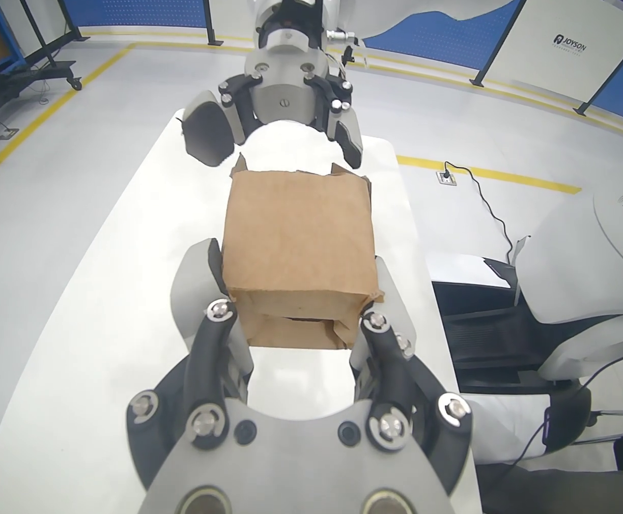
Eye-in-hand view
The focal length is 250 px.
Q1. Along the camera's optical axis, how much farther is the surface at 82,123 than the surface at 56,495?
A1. 130.2 cm

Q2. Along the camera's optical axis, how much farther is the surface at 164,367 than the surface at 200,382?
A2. 23.5 cm

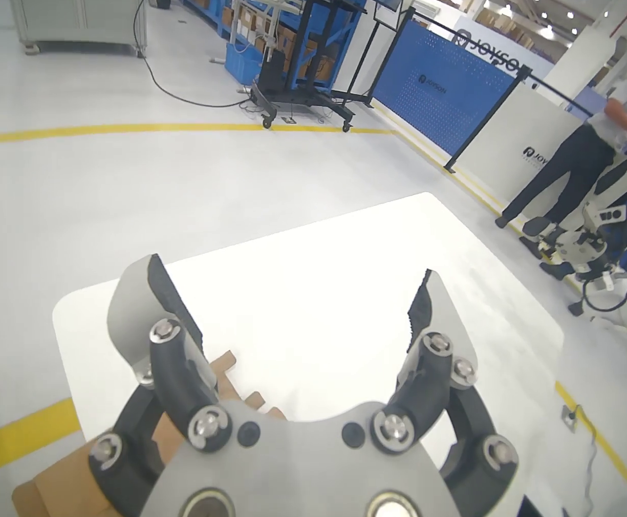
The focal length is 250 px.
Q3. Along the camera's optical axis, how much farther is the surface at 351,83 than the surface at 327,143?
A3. 75.3 cm

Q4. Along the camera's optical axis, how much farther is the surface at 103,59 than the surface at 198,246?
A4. 76.4 cm

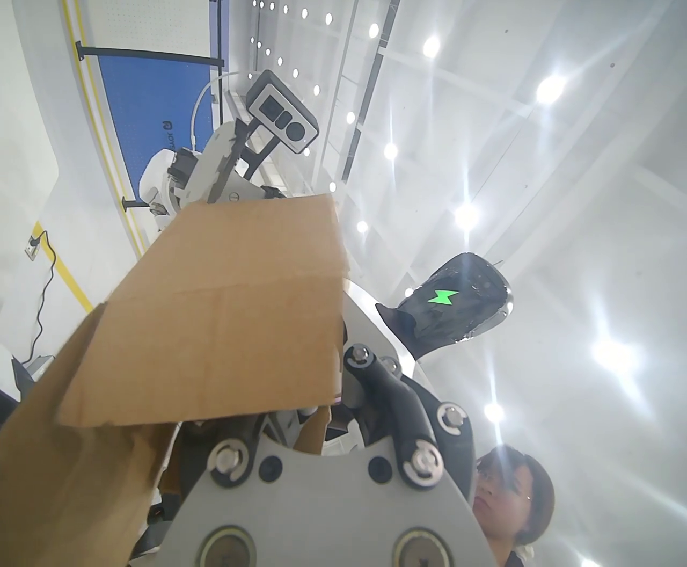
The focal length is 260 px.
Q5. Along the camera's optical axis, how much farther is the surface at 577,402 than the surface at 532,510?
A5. 245.2 cm

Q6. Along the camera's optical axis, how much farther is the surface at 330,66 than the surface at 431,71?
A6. 135.3 cm

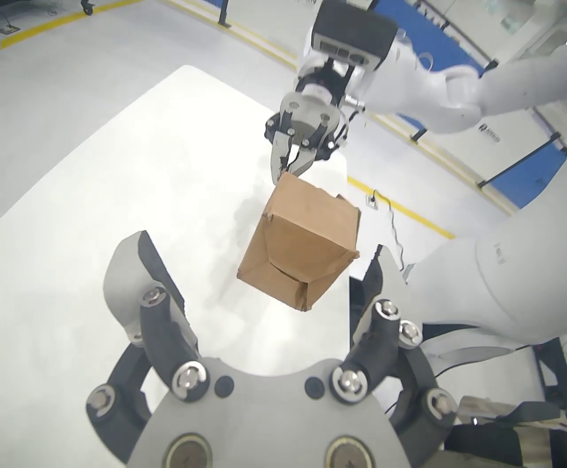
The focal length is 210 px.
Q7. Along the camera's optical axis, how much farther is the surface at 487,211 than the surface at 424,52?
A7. 66.1 cm

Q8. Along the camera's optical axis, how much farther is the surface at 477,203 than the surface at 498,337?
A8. 242.3 cm

